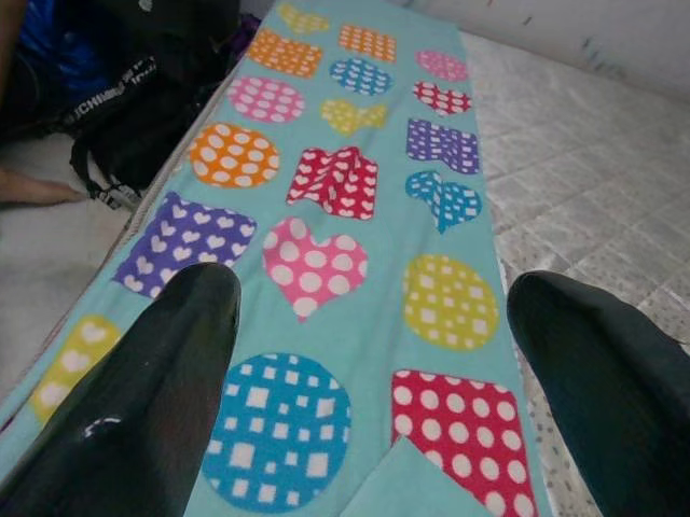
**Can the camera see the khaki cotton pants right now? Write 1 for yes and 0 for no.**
0

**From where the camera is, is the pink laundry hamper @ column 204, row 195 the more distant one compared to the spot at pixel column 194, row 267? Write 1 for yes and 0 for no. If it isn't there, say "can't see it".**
can't see it

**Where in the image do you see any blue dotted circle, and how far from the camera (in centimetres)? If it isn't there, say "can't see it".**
column 274, row 432, 26 cm

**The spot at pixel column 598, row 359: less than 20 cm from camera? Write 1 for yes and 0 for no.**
1

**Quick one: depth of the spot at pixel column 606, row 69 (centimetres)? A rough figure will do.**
89 cm

